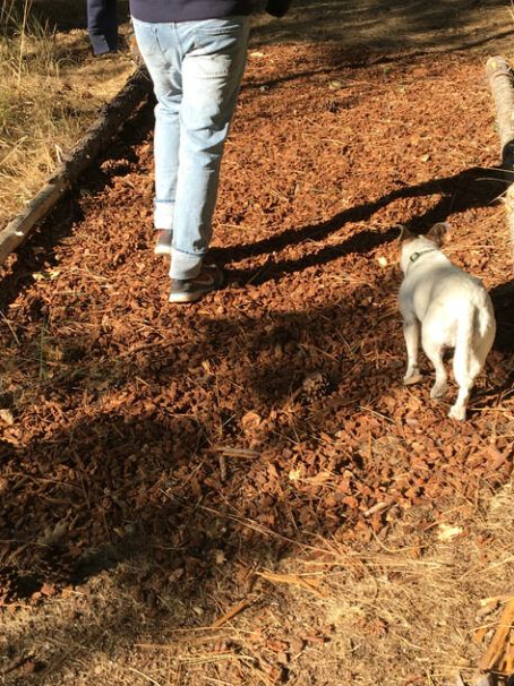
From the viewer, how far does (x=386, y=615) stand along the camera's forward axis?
112 inches

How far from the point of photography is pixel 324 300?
14.4 feet

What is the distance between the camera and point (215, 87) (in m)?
3.73

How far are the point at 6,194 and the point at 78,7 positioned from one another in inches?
185

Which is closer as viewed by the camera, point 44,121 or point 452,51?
point 44,121

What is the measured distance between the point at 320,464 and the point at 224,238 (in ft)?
6.40

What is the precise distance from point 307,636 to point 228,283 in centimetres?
219

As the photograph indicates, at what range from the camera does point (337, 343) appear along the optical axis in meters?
4.09

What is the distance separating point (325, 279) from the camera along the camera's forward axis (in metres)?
4.57

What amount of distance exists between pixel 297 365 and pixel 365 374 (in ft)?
1.02

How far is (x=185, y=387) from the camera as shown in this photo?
380 cm

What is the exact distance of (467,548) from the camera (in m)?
3.08

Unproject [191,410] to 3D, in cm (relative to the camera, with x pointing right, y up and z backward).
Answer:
(-28, -29, -369)

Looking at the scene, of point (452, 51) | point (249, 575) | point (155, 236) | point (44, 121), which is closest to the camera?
point (249, 575)

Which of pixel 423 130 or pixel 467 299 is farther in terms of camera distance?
pixel 423 130

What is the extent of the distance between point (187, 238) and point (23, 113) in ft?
9.08

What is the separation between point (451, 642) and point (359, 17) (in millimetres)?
7813

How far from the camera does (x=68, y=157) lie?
5572mm

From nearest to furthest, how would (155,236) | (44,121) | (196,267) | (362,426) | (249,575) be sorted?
(249,575)
(362,426)
(196,267)
(155,236)
(44,121)

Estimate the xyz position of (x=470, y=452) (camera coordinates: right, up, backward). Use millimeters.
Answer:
(847, -435, -3455)

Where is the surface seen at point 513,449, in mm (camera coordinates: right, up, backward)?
(1011, -423, -3438)

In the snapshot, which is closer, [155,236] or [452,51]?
[155,236]

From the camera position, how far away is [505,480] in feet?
10.9
